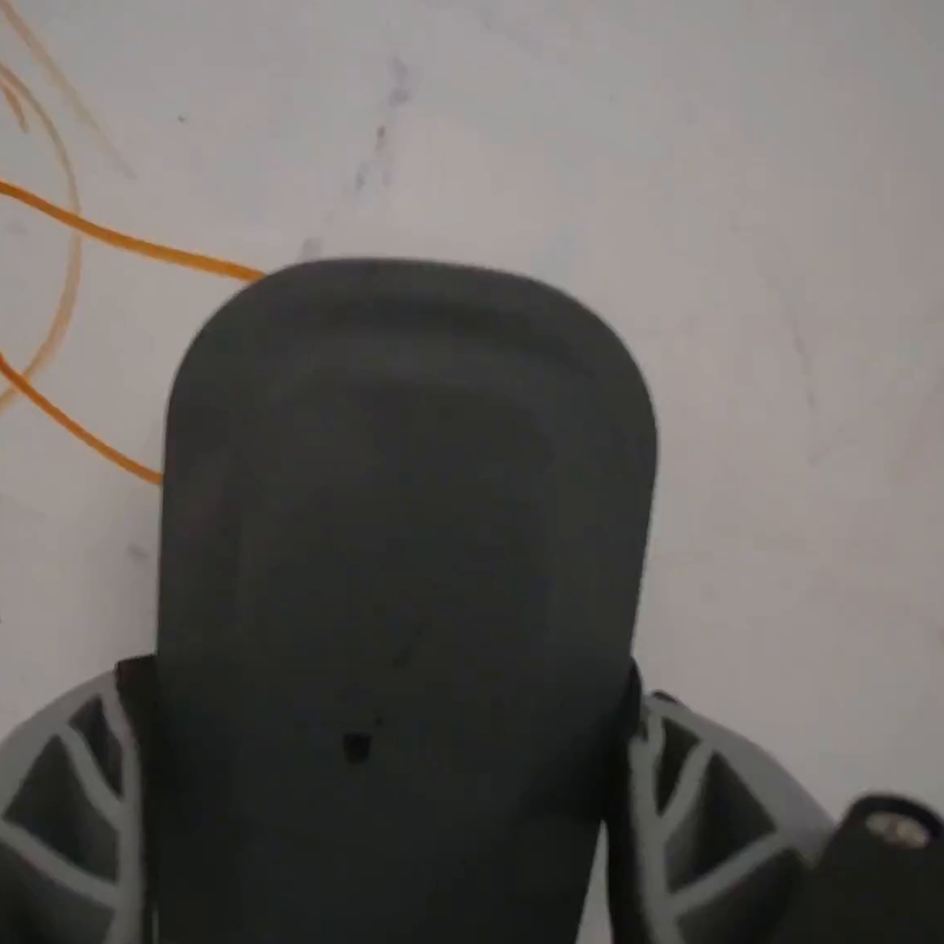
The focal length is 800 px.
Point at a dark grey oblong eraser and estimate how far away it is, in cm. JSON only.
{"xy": [410, 451], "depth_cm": 9.1}
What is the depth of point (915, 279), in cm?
10.5
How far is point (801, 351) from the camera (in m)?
0.11
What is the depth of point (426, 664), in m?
0.10
